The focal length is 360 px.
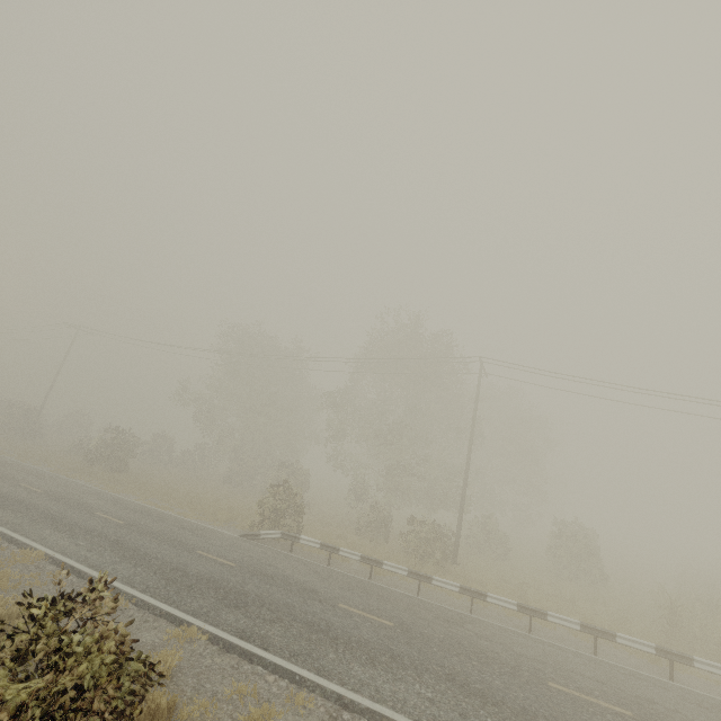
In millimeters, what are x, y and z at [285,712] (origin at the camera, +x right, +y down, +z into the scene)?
(-1390, 6531, 6688)

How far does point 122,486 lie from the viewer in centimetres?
2361

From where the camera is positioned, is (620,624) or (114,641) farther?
(620,624)

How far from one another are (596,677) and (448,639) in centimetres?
406

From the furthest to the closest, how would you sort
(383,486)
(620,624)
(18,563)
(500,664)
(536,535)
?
(536,535) > (383,486) > (620,624) > (18,563) > (500,664)

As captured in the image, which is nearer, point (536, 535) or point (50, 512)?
point (50, 512)

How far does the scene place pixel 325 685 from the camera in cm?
745

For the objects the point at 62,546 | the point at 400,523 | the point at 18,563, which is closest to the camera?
the point at 18,563

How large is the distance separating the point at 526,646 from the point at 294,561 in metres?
8.67

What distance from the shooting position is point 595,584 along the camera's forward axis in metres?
21.0

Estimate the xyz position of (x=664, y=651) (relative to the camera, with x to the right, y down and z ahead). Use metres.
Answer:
(9.63, 9.23, 11.43)

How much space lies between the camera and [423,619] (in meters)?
11.5

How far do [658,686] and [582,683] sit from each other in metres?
2.94

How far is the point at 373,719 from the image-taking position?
6879 millimetres

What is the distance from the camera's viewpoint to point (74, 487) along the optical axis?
19734 mm

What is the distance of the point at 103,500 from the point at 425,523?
16.5 metres

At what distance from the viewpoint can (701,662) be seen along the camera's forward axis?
11086 mm

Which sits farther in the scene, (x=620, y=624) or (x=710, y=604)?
(x=710, y=604)

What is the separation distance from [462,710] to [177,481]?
25938 millimetres

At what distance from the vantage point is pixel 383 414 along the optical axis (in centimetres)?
2947

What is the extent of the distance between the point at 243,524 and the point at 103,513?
22.7 ft

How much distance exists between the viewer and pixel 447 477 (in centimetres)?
2694
